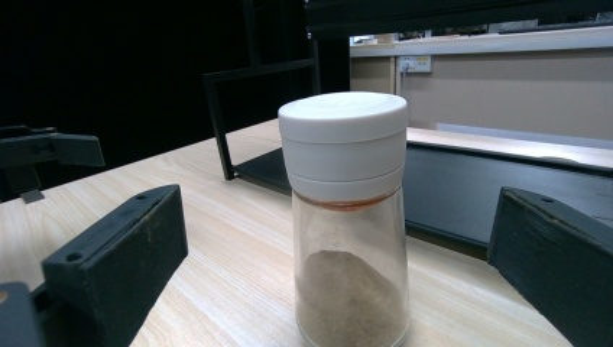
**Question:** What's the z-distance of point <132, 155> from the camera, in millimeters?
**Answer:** 1237 millimeters.

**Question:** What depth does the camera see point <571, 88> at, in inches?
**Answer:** 49.4 inches.

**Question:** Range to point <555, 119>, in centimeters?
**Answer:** 132.4 centimeters.

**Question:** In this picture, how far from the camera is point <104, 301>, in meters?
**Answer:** 0.061 meters.

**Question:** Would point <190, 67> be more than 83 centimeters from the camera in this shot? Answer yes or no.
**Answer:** Yes.

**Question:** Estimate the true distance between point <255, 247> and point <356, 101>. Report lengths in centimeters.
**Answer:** 19.9 centimeters.

